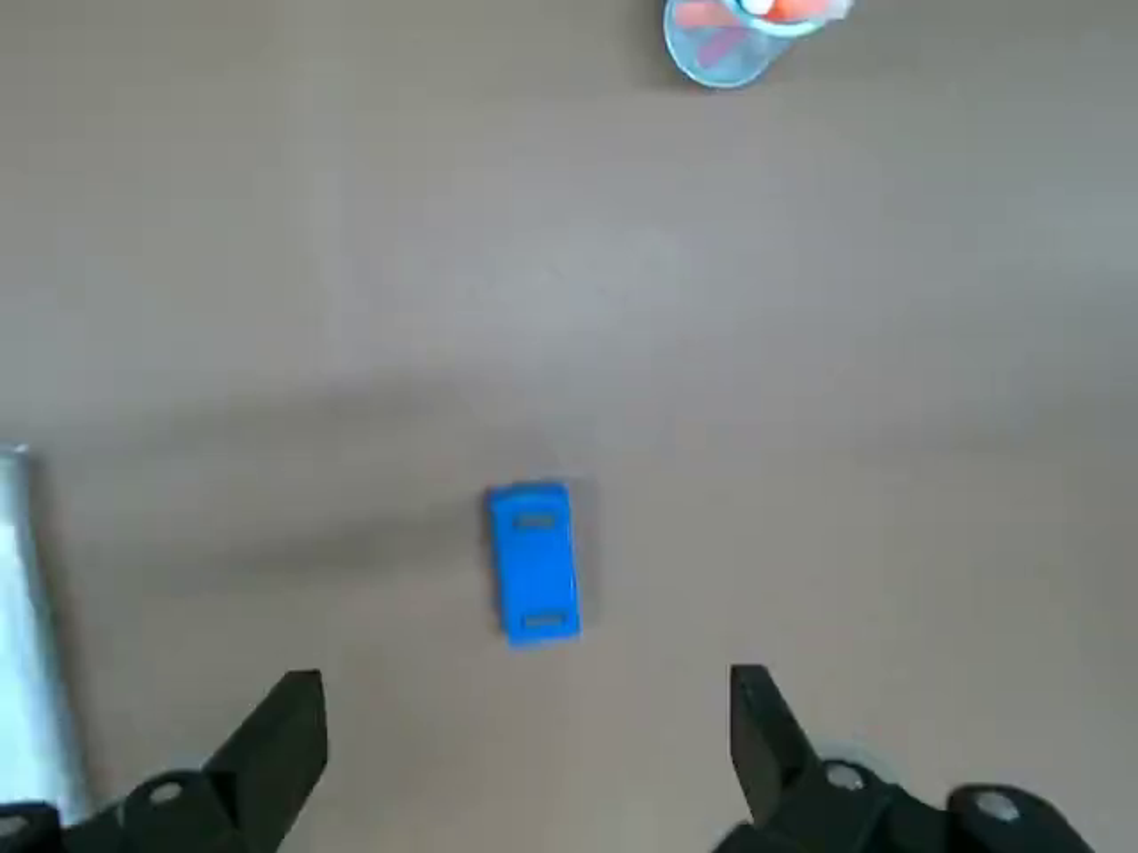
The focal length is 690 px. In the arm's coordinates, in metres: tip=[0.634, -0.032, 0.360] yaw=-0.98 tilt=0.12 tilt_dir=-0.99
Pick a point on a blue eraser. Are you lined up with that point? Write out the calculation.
Blue eraser: pixel (530, 519)
Going straight down, the gripper lands at: (504, 450)
Offset right in the image ~ 0.017 m
Offset up in the image ~ -0.044 m
Image right, in the arm's axes = (cos(yaw), sin(yaw)) = (cos(-0.98), sin(-0.98)) = (0.557, -0.830)
Image up, in the arm's axes = (-sin(yaw), cos(yaw)) = (0.830, 0.557)
Move = offset right * image right + offset up * image up = 0.017 * (0.557, -0.830) + (-0.044) * (0.830, 0.557) = (-0.027, -0.039) m
Goal = tip + move = (0.634, -0.032) + (-0.027, -0.039) = (0.607, -0.071) m
Length of the move = sqrt((-0.027)**2 + (-0.039)**2) = 0.047 m
Lined up (within 0.02 m)? 0.047 >= 0.02, so no
